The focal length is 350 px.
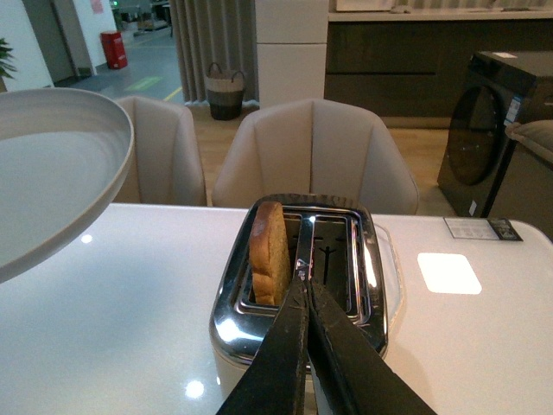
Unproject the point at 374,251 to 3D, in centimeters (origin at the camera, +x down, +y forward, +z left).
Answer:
(4.1, 35.4, -10.1)

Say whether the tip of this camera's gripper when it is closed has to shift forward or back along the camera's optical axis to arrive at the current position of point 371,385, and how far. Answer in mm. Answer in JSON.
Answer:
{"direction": "back", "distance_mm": 38}

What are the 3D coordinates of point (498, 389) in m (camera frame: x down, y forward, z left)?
(0.223, 0.427, -0.279)

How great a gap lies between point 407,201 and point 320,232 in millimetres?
463

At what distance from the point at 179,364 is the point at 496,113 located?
1826mm

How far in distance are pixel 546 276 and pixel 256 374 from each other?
0.708m

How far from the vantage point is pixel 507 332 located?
0.496 m

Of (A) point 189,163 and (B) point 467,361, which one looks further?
(A) point 189,163

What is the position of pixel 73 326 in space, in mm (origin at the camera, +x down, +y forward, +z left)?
(171, 507, 302)

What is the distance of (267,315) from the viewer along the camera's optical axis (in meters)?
0.283

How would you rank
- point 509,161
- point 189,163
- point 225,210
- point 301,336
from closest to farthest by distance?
point 301,336, point 225,210, point 189,163, point 509,161

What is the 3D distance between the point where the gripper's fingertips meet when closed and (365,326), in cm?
19.5

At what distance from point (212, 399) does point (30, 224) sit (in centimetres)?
31.3

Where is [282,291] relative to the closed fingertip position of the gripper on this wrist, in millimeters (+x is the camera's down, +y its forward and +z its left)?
(58, 245, 2)

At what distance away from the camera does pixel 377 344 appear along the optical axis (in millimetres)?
260

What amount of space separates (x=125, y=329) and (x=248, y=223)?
0.268 m

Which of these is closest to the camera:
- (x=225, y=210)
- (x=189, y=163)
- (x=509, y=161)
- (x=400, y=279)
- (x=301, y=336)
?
(x=301, y=336)

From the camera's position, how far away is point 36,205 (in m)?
0.225

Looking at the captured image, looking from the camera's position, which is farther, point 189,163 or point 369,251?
point 189,163

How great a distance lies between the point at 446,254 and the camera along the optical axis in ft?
2.074

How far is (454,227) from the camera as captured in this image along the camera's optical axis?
0.698 meters

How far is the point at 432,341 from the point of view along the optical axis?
1.586 feet

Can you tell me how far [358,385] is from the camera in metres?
0.062

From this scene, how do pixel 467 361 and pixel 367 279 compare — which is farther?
pixel 467 361

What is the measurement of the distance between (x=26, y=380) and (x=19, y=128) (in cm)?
34.8

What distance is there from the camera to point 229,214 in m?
0.767

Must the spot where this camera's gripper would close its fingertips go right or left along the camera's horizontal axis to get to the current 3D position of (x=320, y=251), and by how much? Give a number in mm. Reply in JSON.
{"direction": "right", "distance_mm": 48}
